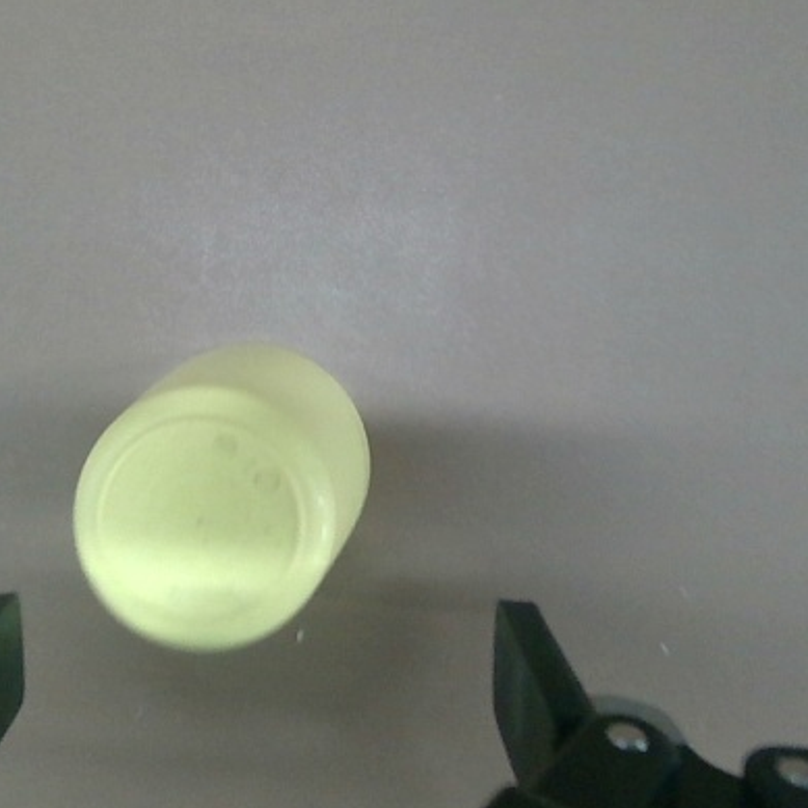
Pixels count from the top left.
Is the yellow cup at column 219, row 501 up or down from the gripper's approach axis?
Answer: Up.
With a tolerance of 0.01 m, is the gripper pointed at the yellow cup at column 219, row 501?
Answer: Nope.
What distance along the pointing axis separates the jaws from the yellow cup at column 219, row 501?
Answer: Approximately 0.6 cm.
